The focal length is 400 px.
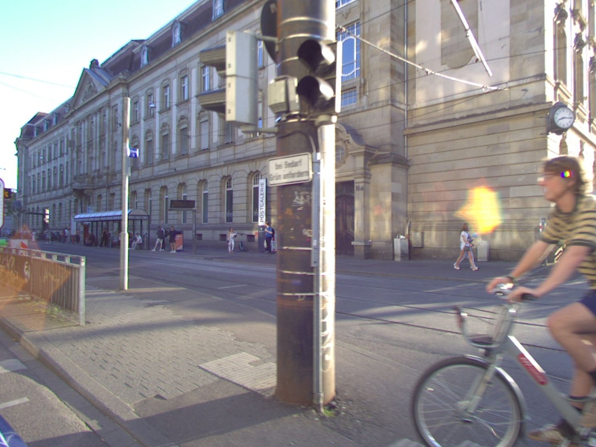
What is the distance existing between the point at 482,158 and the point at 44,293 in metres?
16.8

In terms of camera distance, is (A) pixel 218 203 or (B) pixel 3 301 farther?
(A) pixel 218 203

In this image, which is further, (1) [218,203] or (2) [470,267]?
(1) [218,203]

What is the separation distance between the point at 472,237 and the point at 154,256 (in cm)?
1993

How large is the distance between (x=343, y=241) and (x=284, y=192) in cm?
648

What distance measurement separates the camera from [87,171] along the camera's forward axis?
5118cm

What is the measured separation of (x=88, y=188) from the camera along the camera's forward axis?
48051 millimetres

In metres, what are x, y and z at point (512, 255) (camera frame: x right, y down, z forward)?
(8.87, 1.30, 16.48)

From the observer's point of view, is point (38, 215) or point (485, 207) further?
point (38, 215)

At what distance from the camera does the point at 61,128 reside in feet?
198

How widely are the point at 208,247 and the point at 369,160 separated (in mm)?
16136

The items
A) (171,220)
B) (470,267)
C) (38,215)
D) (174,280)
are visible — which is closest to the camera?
(174,280)

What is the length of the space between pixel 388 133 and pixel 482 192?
5150 millimetres

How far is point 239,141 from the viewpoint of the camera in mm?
29293

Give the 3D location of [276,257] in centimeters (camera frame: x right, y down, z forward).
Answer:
(-128, 197, 2422)

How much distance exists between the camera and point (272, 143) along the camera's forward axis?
26.7 meters

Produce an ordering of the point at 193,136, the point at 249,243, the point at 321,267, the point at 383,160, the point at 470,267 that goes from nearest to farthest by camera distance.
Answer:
the point at 470,267
the point at 321,267
the point at 383,160
the point at 249,243
the point at 193,136

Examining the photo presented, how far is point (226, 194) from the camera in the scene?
31.2 metres

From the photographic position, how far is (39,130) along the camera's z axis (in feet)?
250

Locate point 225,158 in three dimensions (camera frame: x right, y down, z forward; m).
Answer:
(-5.45, -4.76, 30.43)

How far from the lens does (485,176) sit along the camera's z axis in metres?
17.5

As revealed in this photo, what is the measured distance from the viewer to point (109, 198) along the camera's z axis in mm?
45423

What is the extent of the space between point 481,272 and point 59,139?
66.3 meters
